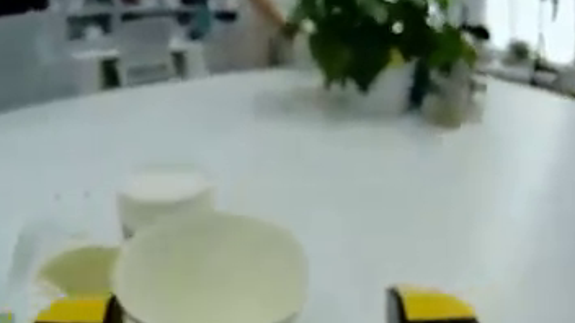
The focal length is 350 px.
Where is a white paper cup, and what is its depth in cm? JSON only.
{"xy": [159, 193], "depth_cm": 17.3}
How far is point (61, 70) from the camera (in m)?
0.841
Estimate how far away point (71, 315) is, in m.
0.084
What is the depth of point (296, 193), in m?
0.353
